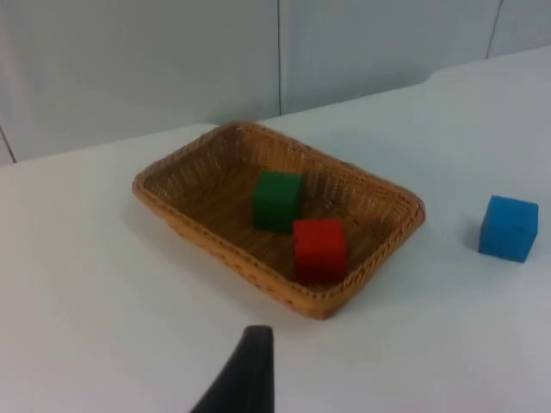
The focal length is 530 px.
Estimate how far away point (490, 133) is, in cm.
77.6
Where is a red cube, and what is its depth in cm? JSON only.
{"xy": [320, 244], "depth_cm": 52.0}
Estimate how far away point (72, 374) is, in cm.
48.7
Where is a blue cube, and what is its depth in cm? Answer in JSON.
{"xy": [510, 225], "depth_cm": 56.0}
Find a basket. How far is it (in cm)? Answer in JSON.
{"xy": [198, 188], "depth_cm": 66.1}
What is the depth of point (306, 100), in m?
0.859
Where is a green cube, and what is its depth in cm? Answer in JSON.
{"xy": [278, 191], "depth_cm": 58.3}
